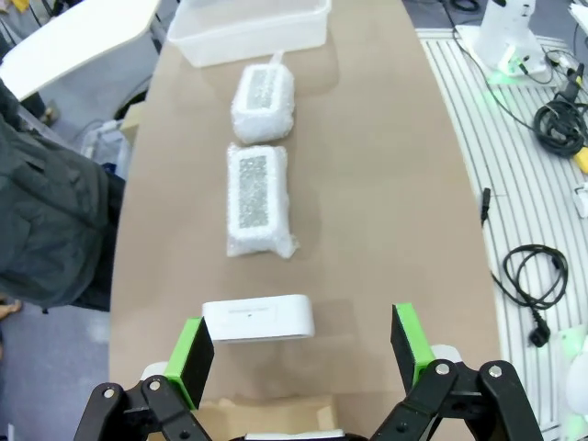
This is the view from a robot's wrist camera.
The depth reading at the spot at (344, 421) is 38 centimeters.
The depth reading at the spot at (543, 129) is 61 centimeters.
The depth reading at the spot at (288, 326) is 37 centimeters.
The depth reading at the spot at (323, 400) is 39 centimeters.
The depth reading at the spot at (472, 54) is 71 centimeters.
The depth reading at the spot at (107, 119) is 197 centimeters.
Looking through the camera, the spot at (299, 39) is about 59 centimeters away.
